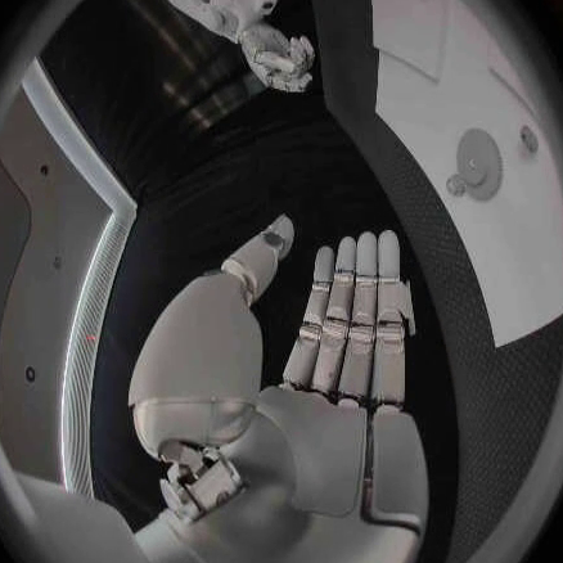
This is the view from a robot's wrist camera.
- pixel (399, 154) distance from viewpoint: 0.204 metres
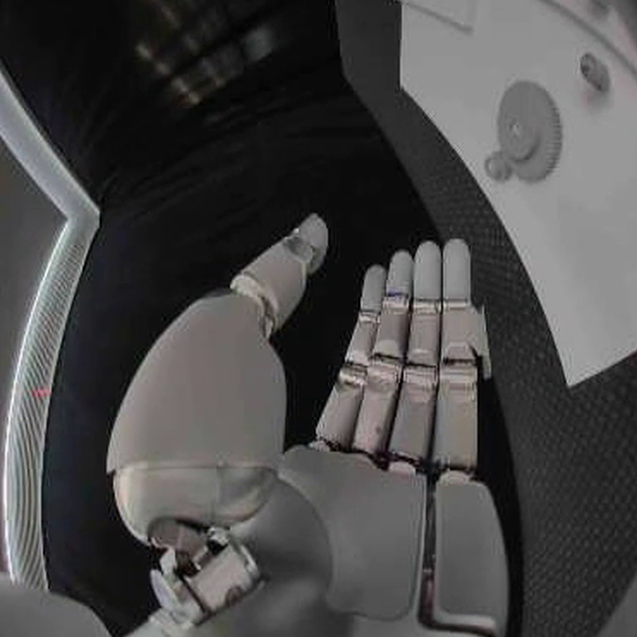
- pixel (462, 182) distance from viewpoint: 0.192 metres
